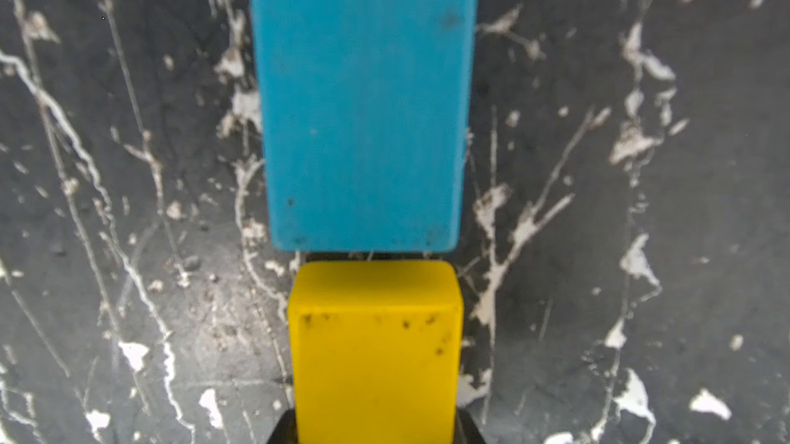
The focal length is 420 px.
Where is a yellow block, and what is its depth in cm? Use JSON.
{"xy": [374, 315], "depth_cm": 6.4}
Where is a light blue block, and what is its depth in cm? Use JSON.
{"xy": [345, 122], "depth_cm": 5.8}
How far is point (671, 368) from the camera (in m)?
0.092
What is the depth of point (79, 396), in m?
0.094
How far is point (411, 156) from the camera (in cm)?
6.0
